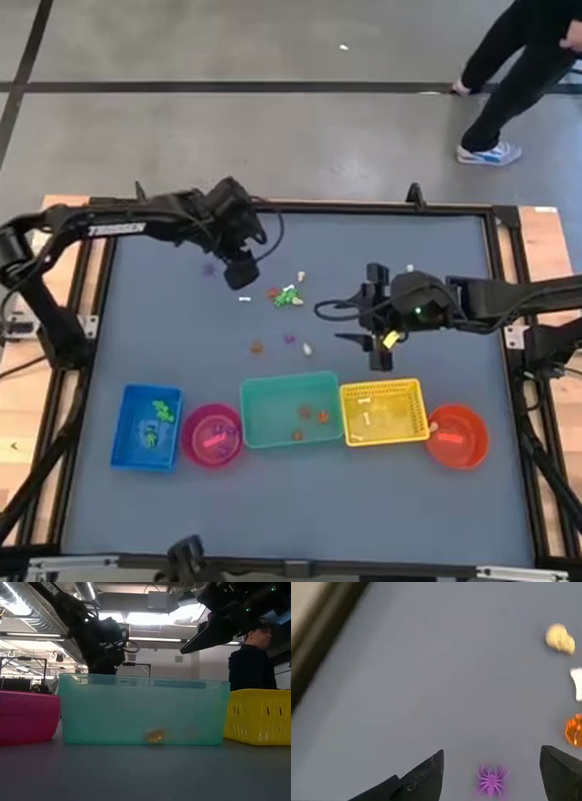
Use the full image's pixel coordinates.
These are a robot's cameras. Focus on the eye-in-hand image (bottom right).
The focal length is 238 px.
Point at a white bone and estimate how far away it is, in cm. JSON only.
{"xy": [577, 684], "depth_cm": 18.4}
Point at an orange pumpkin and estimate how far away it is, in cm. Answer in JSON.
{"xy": [581, 731], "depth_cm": 17.4}
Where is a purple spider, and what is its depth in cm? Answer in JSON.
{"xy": [490, 781], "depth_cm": 17.5}
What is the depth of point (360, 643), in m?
0.197
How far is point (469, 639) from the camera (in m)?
0.196
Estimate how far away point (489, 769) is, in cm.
17.9
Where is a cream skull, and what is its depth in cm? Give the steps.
Pixel: (560, 638)
Edge pixels: (547, 631), (574, 645)
Apparent span = √((574 − 547)² + (645 − 631)²) = 30 px
Actual span ≈ 2.4 cm
Distance from the camera = focal length × actual span ÷ apparent span = 238 × 2.4 ÷ 30 = 19.0 cm
